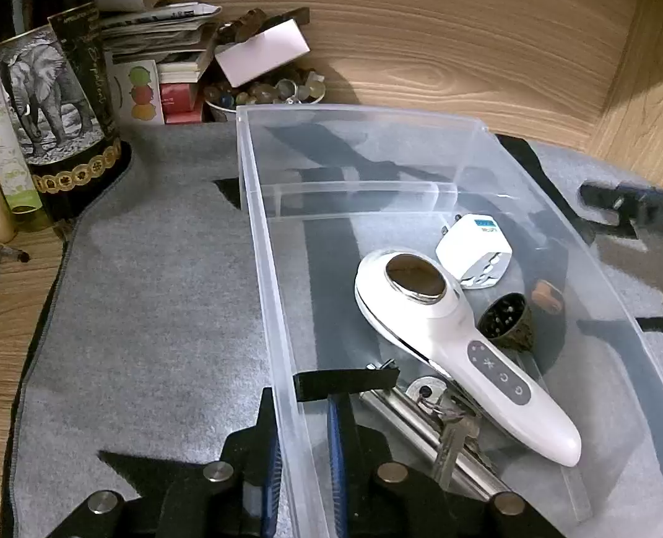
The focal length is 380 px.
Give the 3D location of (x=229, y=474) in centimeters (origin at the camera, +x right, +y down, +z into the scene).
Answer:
(-2.2, 4.4, 7.1)

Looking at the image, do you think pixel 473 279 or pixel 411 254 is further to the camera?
pixel 473 279

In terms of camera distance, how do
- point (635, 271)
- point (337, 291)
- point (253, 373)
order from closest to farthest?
point (253, 373) → point (337, 291) → point (635, 271)

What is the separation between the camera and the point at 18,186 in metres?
0.21

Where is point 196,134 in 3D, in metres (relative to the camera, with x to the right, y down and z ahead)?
(-0.102, -0.106, 0.268)

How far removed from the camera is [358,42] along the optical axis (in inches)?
13.67

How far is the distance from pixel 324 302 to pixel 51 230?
8.84 inches

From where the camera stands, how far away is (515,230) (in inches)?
8.32

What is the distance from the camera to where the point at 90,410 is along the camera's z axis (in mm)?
148

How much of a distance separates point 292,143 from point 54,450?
0.21 metres

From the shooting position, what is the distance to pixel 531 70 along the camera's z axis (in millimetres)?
382

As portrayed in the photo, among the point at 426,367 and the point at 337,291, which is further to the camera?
the point at 337,291

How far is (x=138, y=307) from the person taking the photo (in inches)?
7.56

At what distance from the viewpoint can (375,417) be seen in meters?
0.16

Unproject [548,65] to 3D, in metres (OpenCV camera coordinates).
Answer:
(0.277, -0.264, 0.375)

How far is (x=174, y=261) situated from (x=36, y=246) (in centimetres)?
13.4

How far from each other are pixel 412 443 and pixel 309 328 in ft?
0.26

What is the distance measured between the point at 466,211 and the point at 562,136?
344 millimetres

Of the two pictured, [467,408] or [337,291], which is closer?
[467,408]

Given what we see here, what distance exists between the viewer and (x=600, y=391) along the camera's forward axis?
0.15m

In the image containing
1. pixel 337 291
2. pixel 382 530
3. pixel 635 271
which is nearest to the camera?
pixel 382 530

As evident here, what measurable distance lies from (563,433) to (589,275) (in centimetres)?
7.9

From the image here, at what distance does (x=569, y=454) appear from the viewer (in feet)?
0.47
